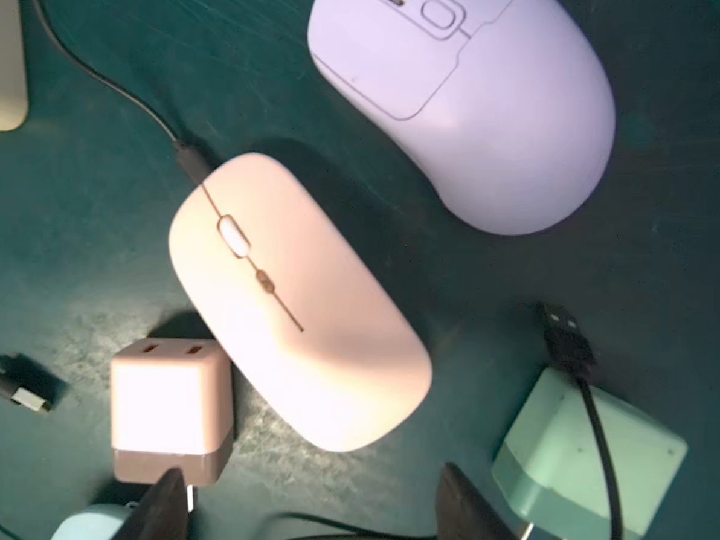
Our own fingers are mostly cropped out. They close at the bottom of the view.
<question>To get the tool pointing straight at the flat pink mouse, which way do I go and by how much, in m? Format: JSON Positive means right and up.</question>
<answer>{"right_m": -0.001, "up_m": 0.017}</answer>
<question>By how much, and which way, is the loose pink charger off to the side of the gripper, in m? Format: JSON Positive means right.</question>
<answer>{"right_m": -0.047}</answer>
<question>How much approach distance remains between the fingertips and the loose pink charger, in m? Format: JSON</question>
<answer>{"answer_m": 0.045}</answer>
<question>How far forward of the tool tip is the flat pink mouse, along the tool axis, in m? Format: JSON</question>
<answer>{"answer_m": 0.057}</answer>
